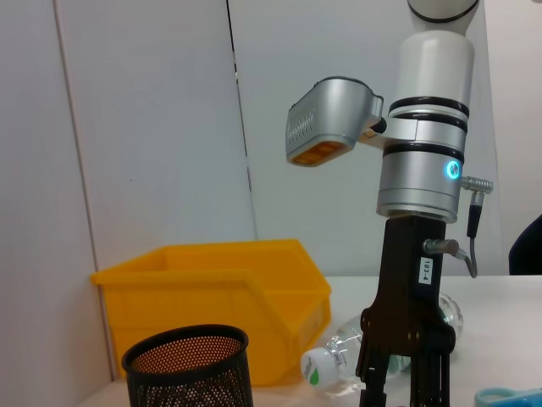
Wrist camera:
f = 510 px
- the bottle at (339, 369) camera range: 0.451 m
- the spot at pixel (490, 277) camera range: 0.765 m
- the spot at pixel (235, 375) camera range: 0.323 m
- the pen holder at (188, 373) camera range: 0.306 m
- the spot at pixel (514, 99) camera range: 1.842 m
- the spot at pixel (286, 31) camera range: 0.860 m
- the spot at pixel (159, 197)-the spot at pixel (131, 273) closer to camera: The spot at pixel (131, 273)
